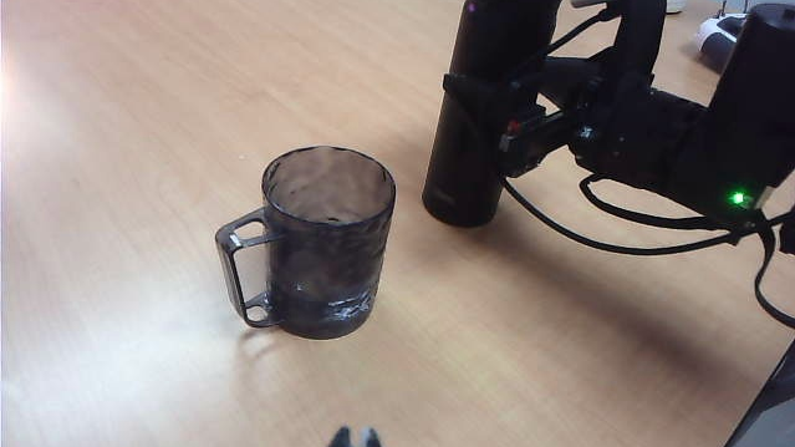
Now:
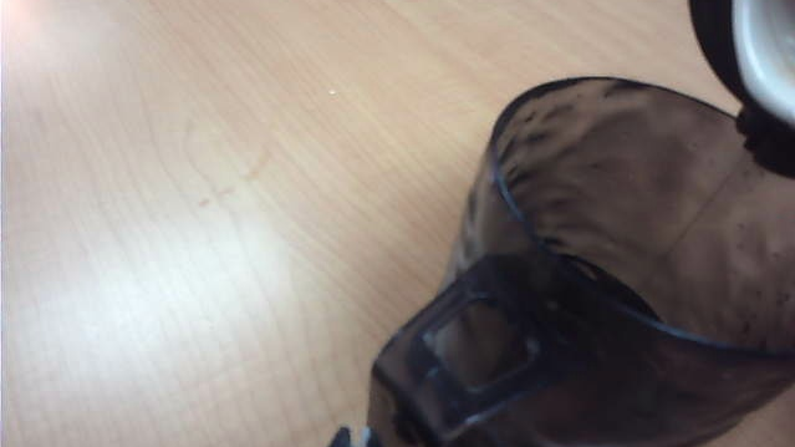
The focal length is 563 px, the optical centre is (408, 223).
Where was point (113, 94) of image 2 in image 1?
[115, 168]
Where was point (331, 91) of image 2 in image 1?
[240, 156]
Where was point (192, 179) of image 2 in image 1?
[162, 208]
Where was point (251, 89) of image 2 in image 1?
[193, 159]
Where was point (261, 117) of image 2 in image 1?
[199, 174]
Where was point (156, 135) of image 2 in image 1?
[141, 187]
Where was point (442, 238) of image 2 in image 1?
hidden
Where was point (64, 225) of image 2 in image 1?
[99, 233]
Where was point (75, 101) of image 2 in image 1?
[94, 173]
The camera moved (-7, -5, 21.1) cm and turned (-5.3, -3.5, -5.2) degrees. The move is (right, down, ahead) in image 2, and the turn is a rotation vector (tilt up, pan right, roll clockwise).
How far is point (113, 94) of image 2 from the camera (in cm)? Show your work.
In image 1: (115, 168)
Lens distortion: small
With the camera's turn undone = (115, 168) rotated by (5.3, 3.5, 5.2) degrees = (162, 93)
Disparity in x = 162 - 113 = 49 px
Pixels from centre = 162 - 408 = -246 px
Depth = (focal length * move right - pixels from centre * move ahead) / disparity = (563 * (-7) - (-246) * 21.1) / 49 = (-3941 - (-5190.6)) / 49 = 1249.6 / 49 = 25.5 cm
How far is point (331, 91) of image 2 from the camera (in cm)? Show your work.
In image 1: (240, 156)
Lens distortion: small
With the camera's turn undone = (240, 156) rotated by (5.3, 3.5, 5.2) degrees = (283, 90)
Disparity in x = 283 - 331 = -48 px
Pixels from centre = 283 - 408 = -125 px
Depth = (focal length * move right - pixels from centre * move ahead) / disparity = (563 * (-7) - (-125) * 21.1) / (-48) = (-3941 - (-2637.5)) / (-48) = -1303.5 / (-48) = 27.2 cm
